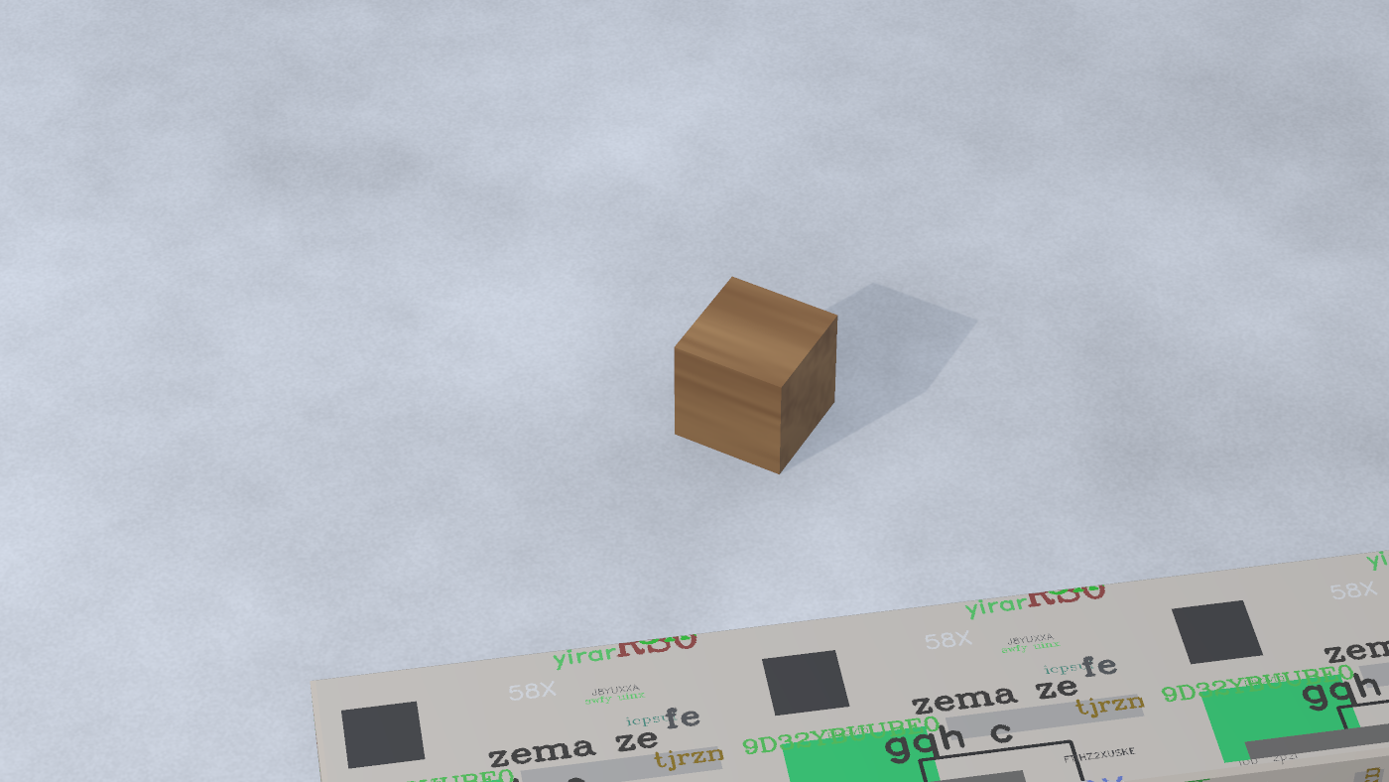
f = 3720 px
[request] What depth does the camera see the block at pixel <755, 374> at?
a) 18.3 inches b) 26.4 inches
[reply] b
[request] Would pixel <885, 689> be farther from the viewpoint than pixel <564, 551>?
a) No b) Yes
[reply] a
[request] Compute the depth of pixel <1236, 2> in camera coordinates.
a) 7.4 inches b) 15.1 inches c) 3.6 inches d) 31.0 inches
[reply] d
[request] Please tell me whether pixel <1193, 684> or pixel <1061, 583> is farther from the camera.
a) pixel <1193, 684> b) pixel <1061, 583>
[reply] b
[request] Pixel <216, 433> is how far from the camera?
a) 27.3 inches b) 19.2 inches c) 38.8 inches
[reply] a
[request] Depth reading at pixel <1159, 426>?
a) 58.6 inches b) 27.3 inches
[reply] b
